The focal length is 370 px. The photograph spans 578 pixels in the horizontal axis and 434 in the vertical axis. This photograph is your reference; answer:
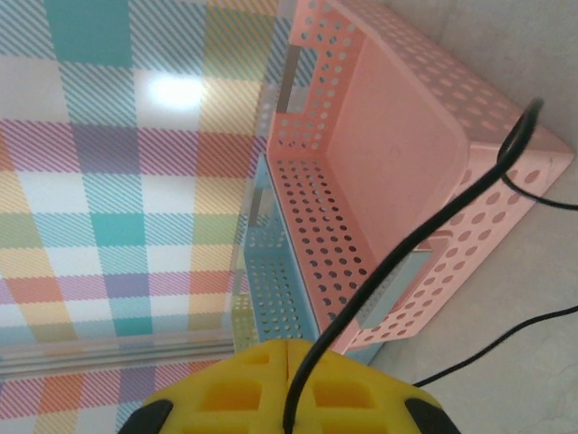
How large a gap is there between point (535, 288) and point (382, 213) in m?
0.163

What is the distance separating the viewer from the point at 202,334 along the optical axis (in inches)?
39.08

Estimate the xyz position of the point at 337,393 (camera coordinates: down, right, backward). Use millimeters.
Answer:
(35, 10, -72)

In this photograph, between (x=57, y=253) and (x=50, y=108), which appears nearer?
(x=50, y=108)

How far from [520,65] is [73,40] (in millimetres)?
467

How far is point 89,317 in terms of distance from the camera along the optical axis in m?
0.829

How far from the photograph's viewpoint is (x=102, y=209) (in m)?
0.622

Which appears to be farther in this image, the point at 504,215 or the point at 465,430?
the point at 465,430

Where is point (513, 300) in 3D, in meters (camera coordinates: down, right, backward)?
(0.052, 0.141, -0.231)

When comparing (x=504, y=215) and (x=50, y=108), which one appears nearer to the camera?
(x=504, y=215)

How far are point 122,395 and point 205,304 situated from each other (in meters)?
0.318

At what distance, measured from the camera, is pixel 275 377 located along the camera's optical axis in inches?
2.79

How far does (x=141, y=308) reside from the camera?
33.35 inches

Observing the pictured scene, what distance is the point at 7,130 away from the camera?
1.613ft

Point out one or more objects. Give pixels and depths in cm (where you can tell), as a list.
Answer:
- thin black cable [426,228]
- pink basket [379,153]: 37.2 cm

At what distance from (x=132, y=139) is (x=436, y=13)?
43.2cm

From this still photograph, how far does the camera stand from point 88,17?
0.421 meters

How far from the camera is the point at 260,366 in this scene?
0.076 meters
